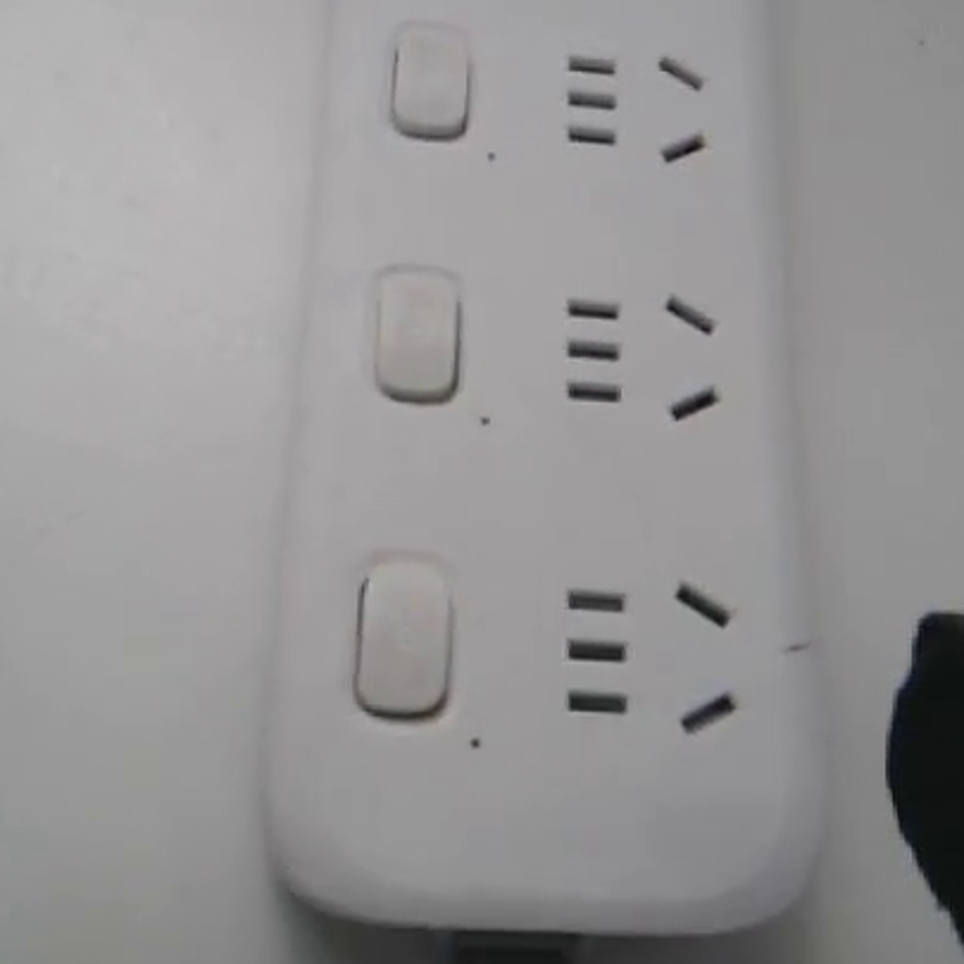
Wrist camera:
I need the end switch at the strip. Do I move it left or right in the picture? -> Right
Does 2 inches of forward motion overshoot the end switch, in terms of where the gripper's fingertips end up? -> Yep
